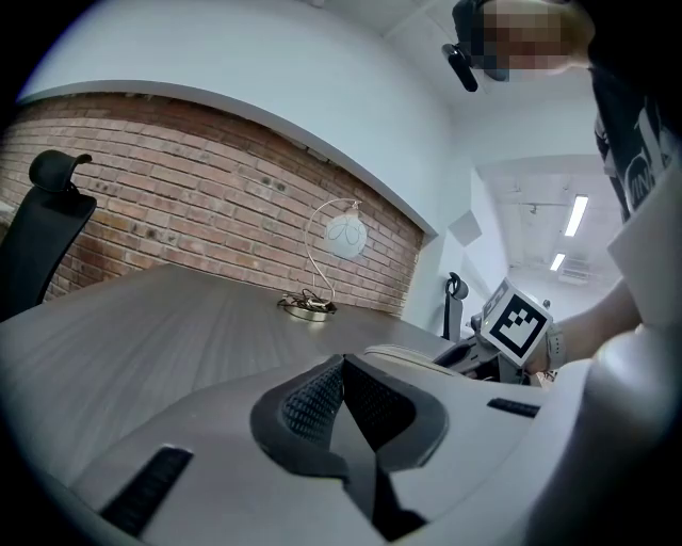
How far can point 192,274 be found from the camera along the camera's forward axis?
0.451 m

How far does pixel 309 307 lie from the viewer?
0.481 meters

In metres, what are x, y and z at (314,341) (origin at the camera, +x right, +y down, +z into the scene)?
(-0.054, 0.148, 0.332)

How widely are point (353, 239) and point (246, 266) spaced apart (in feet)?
1.540

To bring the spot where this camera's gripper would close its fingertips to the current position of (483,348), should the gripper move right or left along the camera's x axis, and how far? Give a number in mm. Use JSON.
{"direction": "right", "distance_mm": 180}

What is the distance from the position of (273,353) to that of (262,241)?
53.7 cm

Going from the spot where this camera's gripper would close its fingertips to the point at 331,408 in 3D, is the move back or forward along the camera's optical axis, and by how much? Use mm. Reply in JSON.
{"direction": "back", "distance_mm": 26}

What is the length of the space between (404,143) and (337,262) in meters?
0.875

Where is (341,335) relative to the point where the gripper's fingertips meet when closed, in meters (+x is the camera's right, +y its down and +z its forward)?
(-0.004, 0.114, 0.310)

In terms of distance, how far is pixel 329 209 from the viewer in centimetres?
78.2

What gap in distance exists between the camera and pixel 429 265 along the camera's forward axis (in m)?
1.097

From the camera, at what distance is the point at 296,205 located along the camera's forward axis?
69.6 centimetres

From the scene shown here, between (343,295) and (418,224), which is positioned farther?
(418,224)

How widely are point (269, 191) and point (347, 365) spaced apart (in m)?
0.744

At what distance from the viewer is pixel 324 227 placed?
0.782 metres

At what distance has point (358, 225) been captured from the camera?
0.464 meters

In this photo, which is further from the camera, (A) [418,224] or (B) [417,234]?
(B) [417,234]

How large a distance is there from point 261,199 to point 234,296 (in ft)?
1.416

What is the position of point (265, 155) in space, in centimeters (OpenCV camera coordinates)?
(-33.0, -53.0, 58.4)

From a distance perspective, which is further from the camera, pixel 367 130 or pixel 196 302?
pixel 367 130

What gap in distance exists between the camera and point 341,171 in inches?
30.71

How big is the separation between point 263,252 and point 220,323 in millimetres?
450

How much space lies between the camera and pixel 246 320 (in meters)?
0.315

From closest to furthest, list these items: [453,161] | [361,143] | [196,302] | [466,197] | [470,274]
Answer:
1. [196,302]
2. [361,143]
3. [466,197]
4. [453,161]
5. [470,274]

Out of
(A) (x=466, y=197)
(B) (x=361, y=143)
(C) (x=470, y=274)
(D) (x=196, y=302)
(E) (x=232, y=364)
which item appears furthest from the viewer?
(C) (x=470, y=274)

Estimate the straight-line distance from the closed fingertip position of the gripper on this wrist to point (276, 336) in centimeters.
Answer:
24.3

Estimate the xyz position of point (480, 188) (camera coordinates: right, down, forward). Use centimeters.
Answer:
(117.6, -71.9, 100.0)
